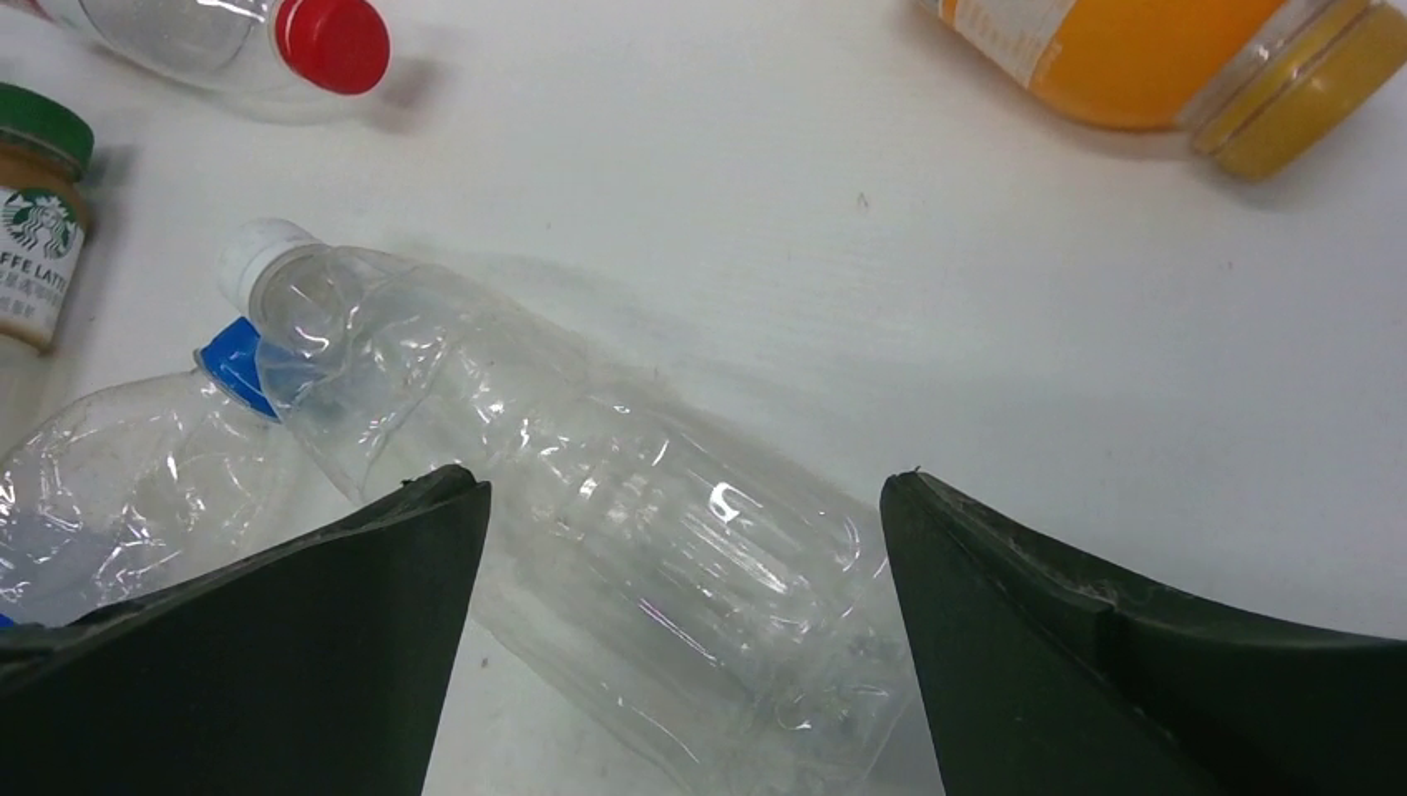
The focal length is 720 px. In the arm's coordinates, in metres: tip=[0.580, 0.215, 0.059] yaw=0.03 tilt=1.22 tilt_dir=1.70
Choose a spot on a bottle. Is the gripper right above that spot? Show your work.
Bottle: pixel (686, 587)
Spot straight below the gripper: (724, 516)
Error right in the picture ≈ -0.010 m
Error up in the picture ≈ -0.018 m
Picture right, in the arm's axes = (cos(yaw), sin(yaw)) = (cos(0.03), sin(0.03)) = (1.000, 0.030)
Picture up, in the arm's axes = (-sin(yaw), cos(yaw)) = (-0.030, 1.000)
Move = error right × picture right + error up × picture up = -0.010 × (1.000, 0.030) + (-0.018) × (-0.030, 1.000) = (-0.009, -0.018) m
New position = tip + move = (0.580, 0.215) + (-0.009, -0.018) = (0.571, 0.197) m
Length of the move = √((-0.009)² + (-0.018)²) = 0.02012 m
Lined up (within 0.02 m)? 0.02012 ≥ 0.02, so no
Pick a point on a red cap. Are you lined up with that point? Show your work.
Red cap: pixel (329, 32)
Spot straight below the gripper: (724, 516)
Error right in the picture ≈ -0.119 m
Error up in the picture ≈ 0.154 m
Picture right, in the arm's axes = (cos(yaw), sin(yaw)) = (cos(0.03), sin(0.03)) = (1.000, 0.030)
Picture up, in the arm's axes = (-sin(yaw), cos(yaw)) = (-0.030, 1.000)
Move = error right × picture right + error up × picture up = -0.119 × (1.000, 0.030) + 0.154 × (-0.030, 1.000) = (-0.124, 0.150) m
New position = tip + move = (0.580, 0.215) + (-0.124, 0.150) = (0.456, 0.365) m
Length of the move = √((-0.124)² + 0.150²) = 0.195 m
Lined up (within 0.02 m)? 0.195 ≥ 0.02, so no
